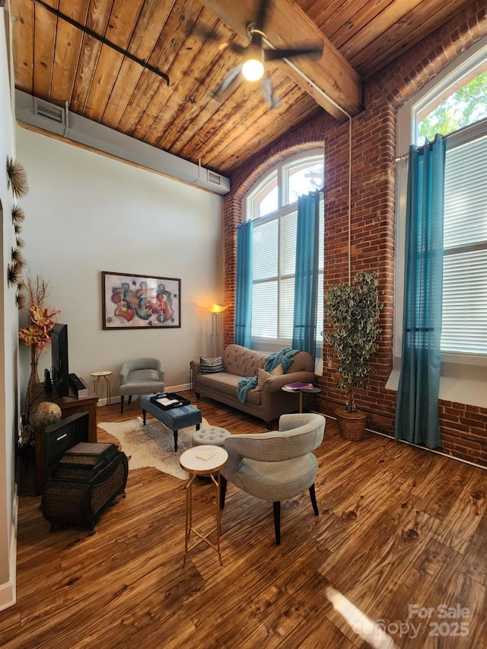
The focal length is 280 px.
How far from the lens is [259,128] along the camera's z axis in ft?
14.7

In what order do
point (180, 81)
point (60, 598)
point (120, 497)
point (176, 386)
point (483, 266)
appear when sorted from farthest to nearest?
point (176, 386), point (180, 81), point (483, 266), point (120, 497), point (60, 598)

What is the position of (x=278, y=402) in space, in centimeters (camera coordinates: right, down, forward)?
(46, 105, 370)

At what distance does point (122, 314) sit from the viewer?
15.5 feet

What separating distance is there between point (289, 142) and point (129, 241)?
10.4 ft

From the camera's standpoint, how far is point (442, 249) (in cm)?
300

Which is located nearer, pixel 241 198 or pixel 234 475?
pixel 234 475

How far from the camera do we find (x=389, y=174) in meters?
3.39

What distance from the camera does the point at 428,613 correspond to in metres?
1.39

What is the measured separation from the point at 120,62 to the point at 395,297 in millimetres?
4309

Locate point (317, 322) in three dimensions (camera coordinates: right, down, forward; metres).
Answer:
(1.15, -0.04, 4.31)

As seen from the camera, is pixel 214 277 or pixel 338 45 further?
pixel 214 277

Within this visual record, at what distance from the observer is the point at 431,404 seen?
301 cm

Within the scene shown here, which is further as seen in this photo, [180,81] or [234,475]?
[180,81]

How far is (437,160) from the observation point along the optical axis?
2998 millimetres

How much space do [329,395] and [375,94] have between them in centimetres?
394

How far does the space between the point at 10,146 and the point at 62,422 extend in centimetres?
248

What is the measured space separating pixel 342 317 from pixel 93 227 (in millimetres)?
4045

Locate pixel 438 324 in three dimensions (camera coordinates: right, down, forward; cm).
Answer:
(213, 0, 303)

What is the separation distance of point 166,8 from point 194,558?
15.0 feet

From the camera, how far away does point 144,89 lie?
11.9 ft

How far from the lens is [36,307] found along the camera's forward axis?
3387 mm

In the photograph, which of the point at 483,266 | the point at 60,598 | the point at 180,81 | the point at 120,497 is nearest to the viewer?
the point at 60,598
